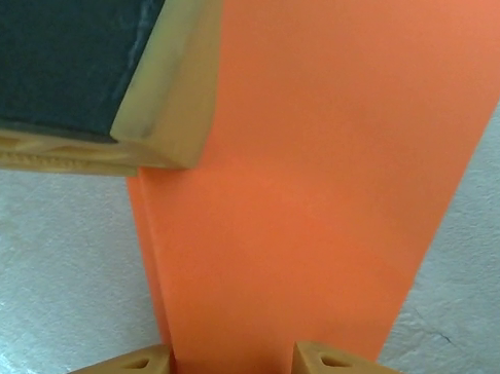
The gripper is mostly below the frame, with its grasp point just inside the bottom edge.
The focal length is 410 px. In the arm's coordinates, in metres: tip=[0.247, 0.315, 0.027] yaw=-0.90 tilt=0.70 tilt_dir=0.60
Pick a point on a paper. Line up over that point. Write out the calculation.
Paper: at (318, 177)
Spot straight below the gripper: (235, 359)
Gap right in the picture ~ 0.022 m
Gap up in the picture ~ 0.046 m
Picture right, in the arm's axes = (cos(yaw), sin(yaw)) = (cos(-0.90), sin(-0.90)) = (0.622, -0.783)
Picture up, in the arm's axes = (-sin(yaw), cos(yaw)) = (0.783, 0.622)
Move = gap right * picture right + gap up * picture up = 0.022 * (0.622, -0.783) + 0.046 * (0.783, 0.622) = (0.050, 0.011) m
Goal = tip + move = (0.247, 0.315) + (0.050, 0.011) = (0.297, 0.326) m
Length of the move = sqrt(0.050**2 + 0.011**2) = 0.051 m
Lined up already (within 0.02 m)? 0.051 >= 0.02, so no
